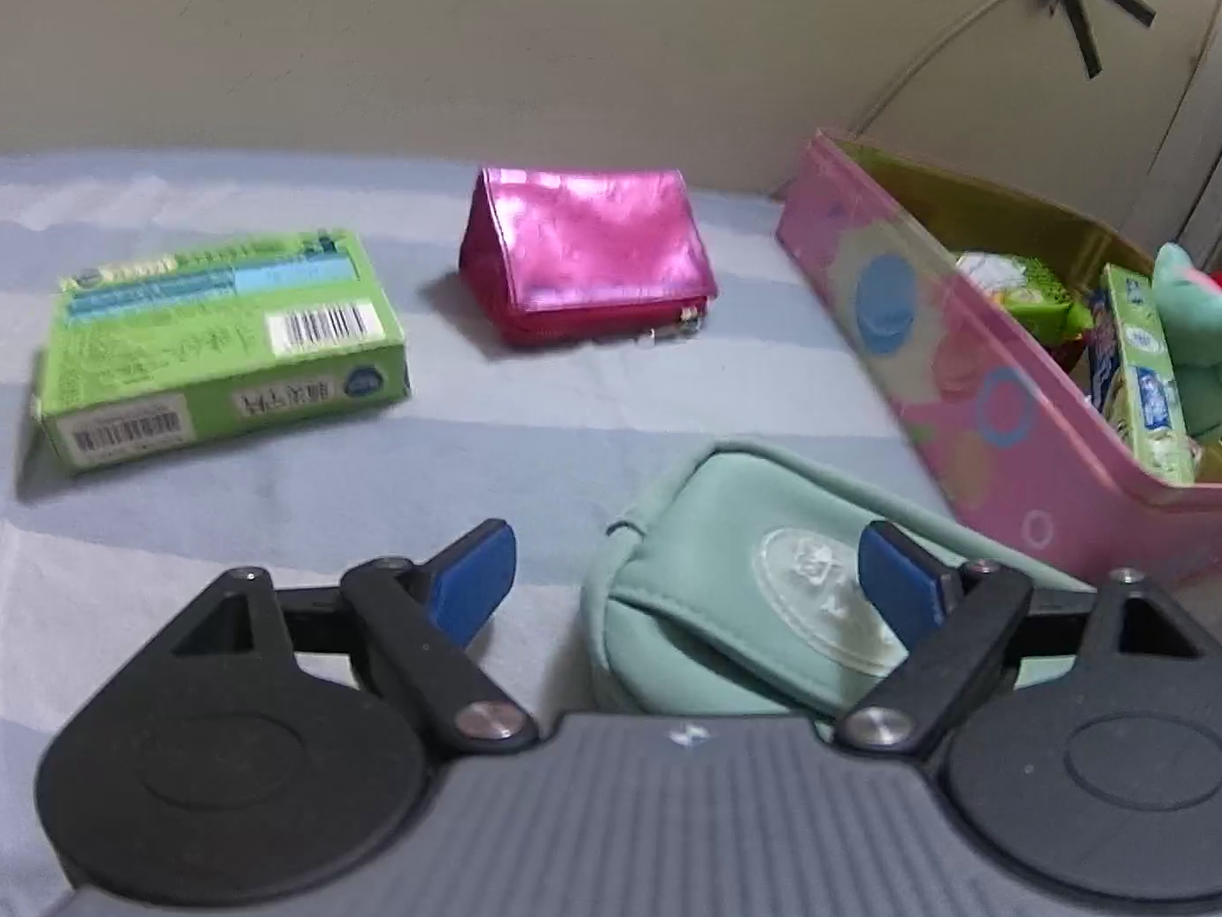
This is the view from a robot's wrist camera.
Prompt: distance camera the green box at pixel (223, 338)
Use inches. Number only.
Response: 6.3

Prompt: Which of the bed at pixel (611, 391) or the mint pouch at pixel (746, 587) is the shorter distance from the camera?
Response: mint pouch

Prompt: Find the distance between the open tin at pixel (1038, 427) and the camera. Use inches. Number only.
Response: 7.6

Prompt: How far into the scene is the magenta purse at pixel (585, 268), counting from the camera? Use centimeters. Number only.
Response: 23.9

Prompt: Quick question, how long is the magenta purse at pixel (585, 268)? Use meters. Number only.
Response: 0.103

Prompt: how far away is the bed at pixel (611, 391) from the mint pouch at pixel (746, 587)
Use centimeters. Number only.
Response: 10.3

